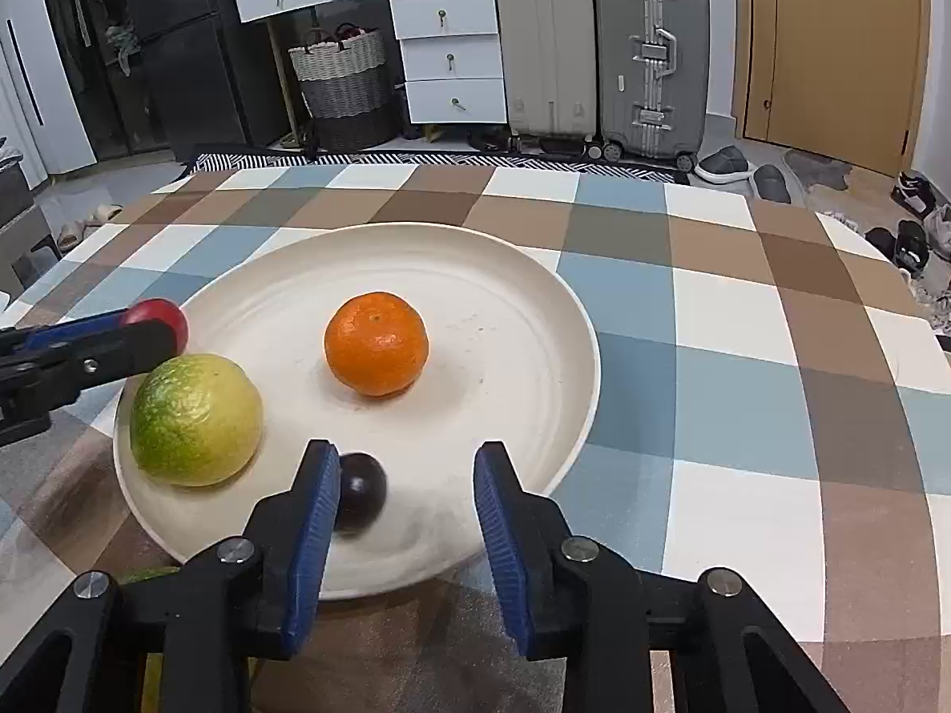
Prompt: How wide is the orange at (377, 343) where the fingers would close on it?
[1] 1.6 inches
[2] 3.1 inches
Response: [1] 1.6 inches

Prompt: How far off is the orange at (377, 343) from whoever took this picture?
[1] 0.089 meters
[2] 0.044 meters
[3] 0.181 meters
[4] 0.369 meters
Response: [3] 0.181 meters

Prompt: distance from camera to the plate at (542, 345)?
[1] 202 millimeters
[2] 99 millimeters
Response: [1] 202 millimeters

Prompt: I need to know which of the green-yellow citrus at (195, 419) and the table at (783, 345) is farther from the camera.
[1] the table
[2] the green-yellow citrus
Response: [1] the table

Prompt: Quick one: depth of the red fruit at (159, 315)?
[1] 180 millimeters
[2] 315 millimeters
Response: [1] 180 millimeters

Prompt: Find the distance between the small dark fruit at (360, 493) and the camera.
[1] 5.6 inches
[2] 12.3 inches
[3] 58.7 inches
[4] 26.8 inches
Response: [1] 5.6 inches

